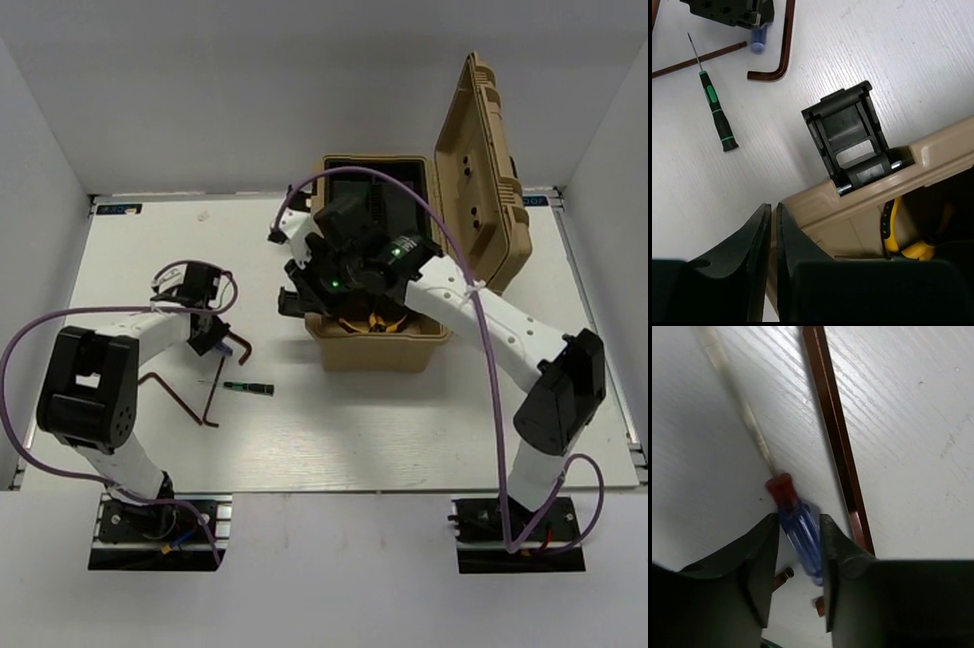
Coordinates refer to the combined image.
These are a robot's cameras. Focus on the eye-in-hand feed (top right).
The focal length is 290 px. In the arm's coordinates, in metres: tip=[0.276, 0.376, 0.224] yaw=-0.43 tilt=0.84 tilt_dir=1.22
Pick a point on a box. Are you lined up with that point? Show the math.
Box: pixel (966, 144)
Spot straight below the gripper: (796, 183)
Gap right in the image ≈ 0.111 m
Gap up in the image ≈ 0.037 m
Image right, in the arm's axes = (cos(yaw), sin(yaw)) = (cos(-0.43), sin(-0.43)) = (0.909, -0.417)
Image up, in the arm's axes = (-sin(yaw), cos(yaw)) = (0.417, 0.909)
Move = gap right · image right + gap up · image up = 0.111 · (0.909, -0.417) + 0.037 · (0.417, 0.909) = (0.116, -0.013) m
New position = tip + move = (0.276, 0.376) + (0.116, -0.013) = (0.392, 0.363) m
Length of the move = √(0.116² + (-0.013)²) = 0.117 m
Lined up (within 0.02 m)? 0.117 ≥ 0.02, so no
